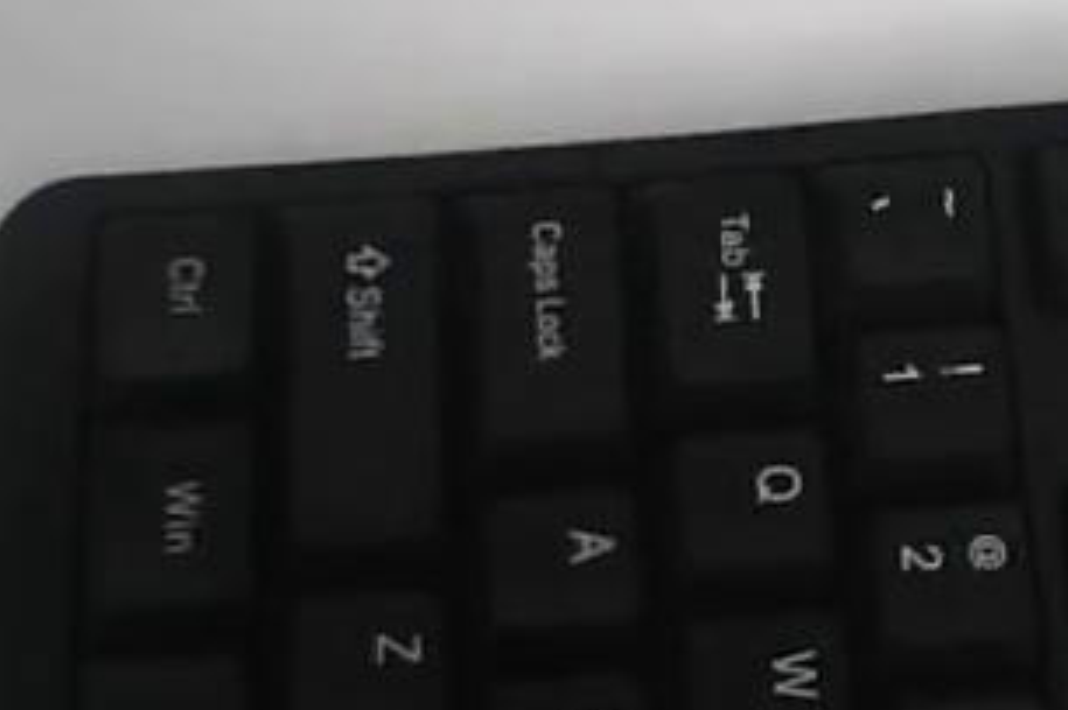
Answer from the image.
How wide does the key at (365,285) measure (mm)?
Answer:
14
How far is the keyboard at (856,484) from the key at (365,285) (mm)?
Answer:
54
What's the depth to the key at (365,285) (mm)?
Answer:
176
